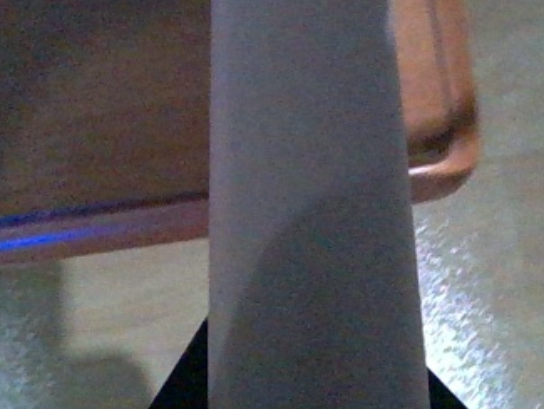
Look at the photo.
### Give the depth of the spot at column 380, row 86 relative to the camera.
3.1 inches

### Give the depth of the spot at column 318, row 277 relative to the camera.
2.8 inches

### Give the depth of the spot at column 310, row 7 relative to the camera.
3.1 inches

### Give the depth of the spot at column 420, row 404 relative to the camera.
2.9 inches

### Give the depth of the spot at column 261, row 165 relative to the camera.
3.0 inches

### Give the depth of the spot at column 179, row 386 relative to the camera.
3.2 inches

